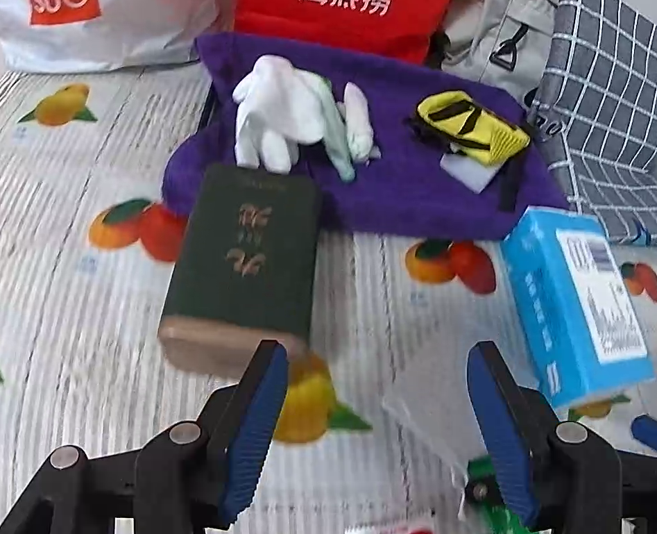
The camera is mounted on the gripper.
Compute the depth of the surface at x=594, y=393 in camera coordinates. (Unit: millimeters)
About 240 millimeters.
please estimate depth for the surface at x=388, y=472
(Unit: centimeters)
About 24.1 centimeters.
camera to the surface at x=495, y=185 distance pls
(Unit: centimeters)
About 39.0 centimeters.
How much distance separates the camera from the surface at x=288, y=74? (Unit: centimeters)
About 30.9 centimeters.
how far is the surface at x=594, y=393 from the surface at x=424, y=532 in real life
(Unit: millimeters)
About 146 millimeters.
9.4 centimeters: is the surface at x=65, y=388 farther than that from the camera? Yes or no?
Yes.
